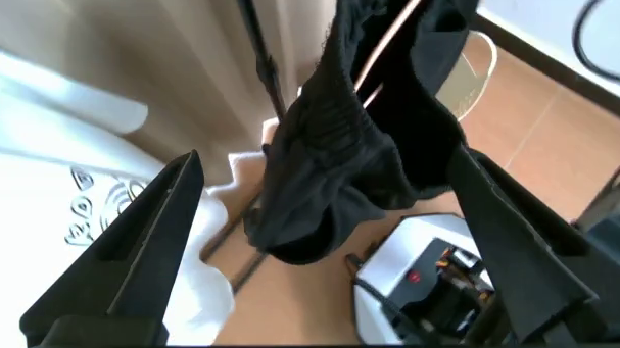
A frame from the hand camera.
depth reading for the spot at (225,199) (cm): 135
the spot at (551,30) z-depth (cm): 125
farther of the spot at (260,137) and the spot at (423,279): spot at (260,137)
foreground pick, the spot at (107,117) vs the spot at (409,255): spot at (107,117)
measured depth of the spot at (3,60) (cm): 37
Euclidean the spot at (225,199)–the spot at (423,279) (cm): 80
